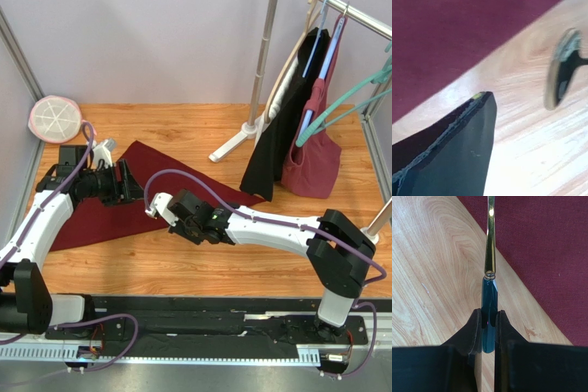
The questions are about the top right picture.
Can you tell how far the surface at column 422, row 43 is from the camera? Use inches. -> Around 11 inches
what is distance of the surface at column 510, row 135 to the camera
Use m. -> Around 0.32 meters
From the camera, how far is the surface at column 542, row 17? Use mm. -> Around 309 millimeters
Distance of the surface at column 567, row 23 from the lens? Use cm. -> Around 32 centimeters
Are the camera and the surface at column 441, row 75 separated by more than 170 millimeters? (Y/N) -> Y
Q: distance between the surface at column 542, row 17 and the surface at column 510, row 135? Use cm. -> Around 9 centimeters
